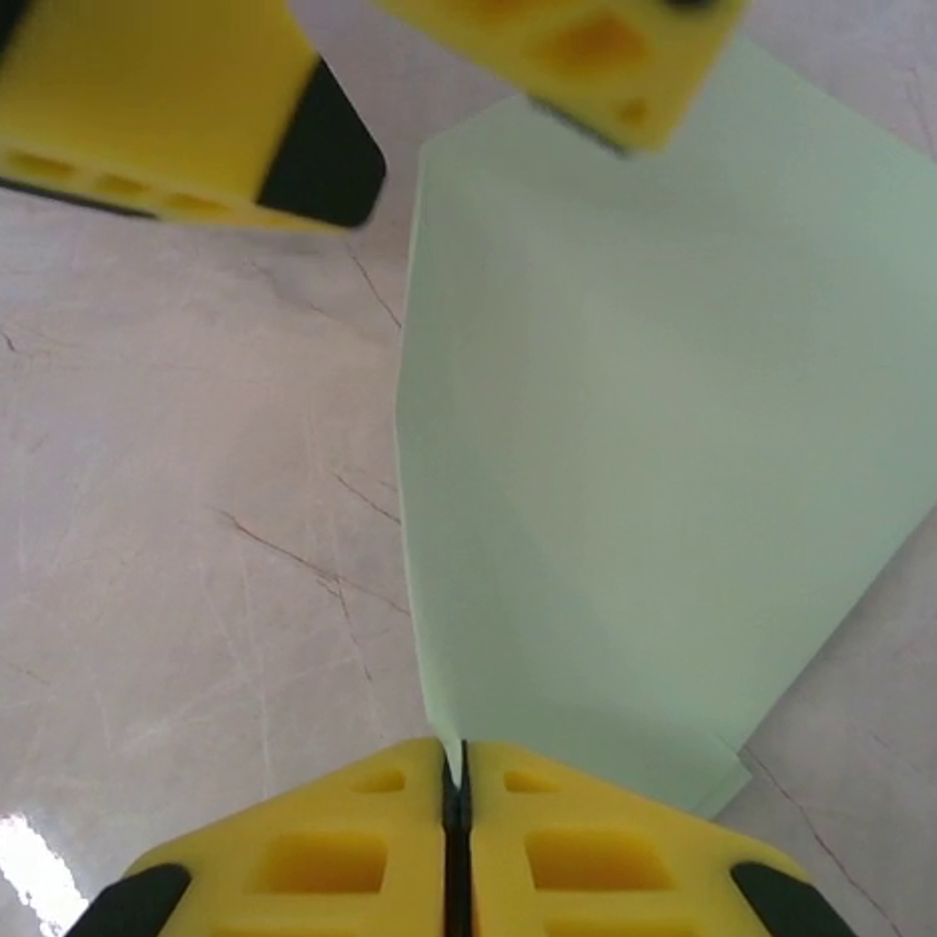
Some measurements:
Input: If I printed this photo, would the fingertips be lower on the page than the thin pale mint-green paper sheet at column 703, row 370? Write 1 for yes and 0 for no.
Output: 1
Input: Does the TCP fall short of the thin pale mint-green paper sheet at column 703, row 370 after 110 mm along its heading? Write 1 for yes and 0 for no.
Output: 0
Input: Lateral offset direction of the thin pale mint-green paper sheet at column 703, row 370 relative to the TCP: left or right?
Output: right
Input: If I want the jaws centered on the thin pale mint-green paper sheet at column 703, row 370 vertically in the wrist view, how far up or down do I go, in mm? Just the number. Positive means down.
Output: -28
